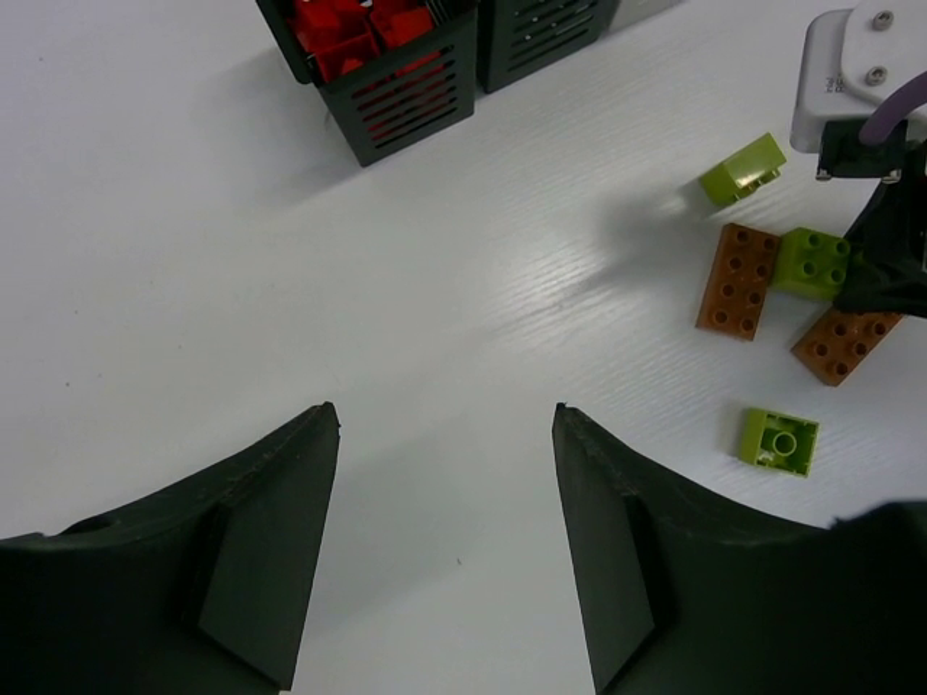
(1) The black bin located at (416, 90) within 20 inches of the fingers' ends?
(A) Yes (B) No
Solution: A
